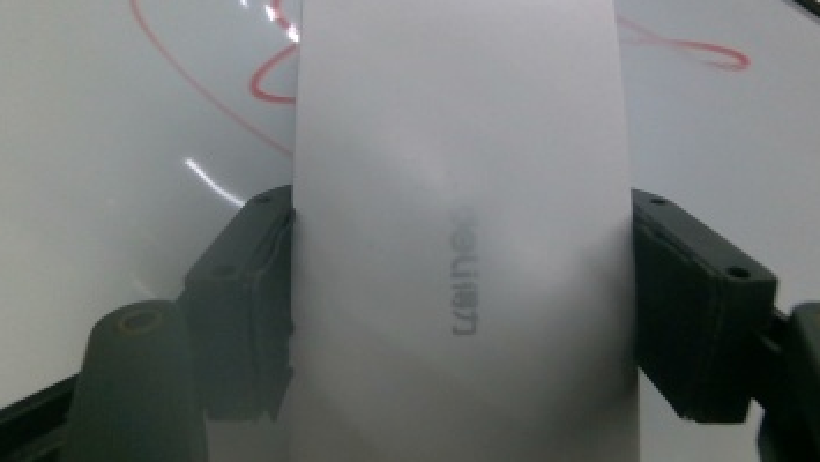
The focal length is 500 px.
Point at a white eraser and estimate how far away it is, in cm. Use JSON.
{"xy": [460, 352], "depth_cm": 8.4}
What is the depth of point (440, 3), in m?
0.093
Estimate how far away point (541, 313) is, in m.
0.084
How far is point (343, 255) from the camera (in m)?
0.086
